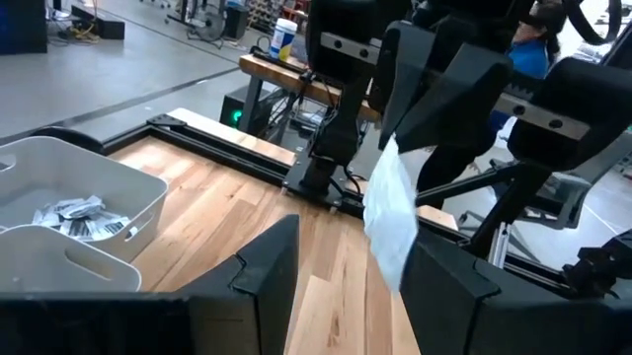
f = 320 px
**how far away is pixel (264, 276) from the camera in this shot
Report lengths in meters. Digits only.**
0.065

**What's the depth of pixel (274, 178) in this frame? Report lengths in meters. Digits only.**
0.671

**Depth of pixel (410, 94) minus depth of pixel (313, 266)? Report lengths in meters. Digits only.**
-0.340

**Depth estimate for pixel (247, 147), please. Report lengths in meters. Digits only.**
0.767

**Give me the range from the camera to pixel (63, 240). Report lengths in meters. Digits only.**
0.310

